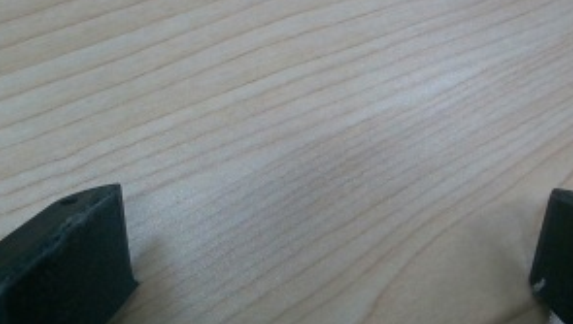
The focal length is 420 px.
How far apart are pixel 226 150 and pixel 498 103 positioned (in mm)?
77

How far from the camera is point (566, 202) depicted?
3.00 inches

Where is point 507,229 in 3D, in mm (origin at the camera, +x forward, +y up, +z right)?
(100, -16, 54)

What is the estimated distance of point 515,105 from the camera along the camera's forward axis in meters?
0.118

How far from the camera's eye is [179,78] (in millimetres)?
123

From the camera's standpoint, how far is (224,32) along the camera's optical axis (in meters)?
0.132

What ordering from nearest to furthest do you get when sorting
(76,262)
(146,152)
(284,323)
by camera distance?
(76,262)
(284,323)
(146,152)

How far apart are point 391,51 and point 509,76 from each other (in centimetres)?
3.5

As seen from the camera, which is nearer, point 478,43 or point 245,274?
point 245,274

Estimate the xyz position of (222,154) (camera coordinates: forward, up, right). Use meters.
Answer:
(0.111, 0.002, -0.017)

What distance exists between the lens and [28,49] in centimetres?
12.9

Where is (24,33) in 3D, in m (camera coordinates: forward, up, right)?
(0.132, 0.039, -0.080)

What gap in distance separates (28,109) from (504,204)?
0.424ft

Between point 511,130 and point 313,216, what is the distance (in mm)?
60

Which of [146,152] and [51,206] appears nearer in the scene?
[51,206]

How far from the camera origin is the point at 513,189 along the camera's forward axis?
105 mm

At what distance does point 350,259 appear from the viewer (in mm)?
97

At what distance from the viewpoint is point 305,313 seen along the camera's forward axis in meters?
0.092

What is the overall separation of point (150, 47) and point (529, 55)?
4.47 inches

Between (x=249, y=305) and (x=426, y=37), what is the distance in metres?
0.094

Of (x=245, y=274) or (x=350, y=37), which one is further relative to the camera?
(x=350, y=37)

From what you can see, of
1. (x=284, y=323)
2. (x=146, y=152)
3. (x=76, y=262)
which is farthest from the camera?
(x=146, y=152)

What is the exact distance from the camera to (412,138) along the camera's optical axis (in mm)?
113
